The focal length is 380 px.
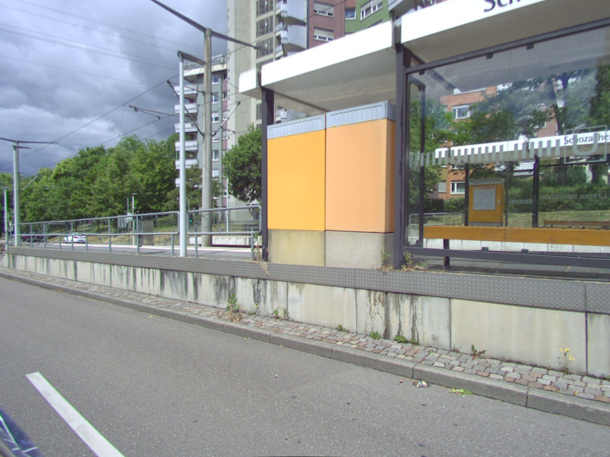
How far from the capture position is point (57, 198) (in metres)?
60.3

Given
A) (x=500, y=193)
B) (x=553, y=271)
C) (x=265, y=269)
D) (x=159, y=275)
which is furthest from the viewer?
(x=500, y=193)

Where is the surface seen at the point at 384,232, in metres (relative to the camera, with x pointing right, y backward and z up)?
(0.96, -4.62, -0.05)

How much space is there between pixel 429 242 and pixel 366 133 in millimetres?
1504

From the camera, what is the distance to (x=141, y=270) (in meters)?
8.43

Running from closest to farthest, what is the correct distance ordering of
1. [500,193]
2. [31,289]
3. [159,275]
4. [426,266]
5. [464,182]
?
[464,182] → [426,266] → [159,275] → [31,289] → [500,193]

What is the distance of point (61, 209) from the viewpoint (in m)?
59.4

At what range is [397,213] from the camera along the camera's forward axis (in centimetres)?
461

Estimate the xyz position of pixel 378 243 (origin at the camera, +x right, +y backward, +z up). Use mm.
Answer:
(899, -4686, -186)

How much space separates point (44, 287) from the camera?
10452 millimetres

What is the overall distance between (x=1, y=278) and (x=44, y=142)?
29822 millimetres

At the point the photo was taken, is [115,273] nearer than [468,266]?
No

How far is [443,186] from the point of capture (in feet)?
13.8

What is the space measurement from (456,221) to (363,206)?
1100mm

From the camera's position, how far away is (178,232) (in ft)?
24.8

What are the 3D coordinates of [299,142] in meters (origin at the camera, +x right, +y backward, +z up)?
(-0.08, -5.41, 1.19)

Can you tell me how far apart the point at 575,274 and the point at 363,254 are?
85.4 inches

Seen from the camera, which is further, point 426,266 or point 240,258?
point 240,258

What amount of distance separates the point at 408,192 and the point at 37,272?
1357 cm

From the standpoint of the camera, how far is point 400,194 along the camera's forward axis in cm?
464

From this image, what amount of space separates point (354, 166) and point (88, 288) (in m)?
7.67

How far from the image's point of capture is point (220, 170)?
184ft

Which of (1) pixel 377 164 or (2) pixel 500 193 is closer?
(1) pixel 377 164
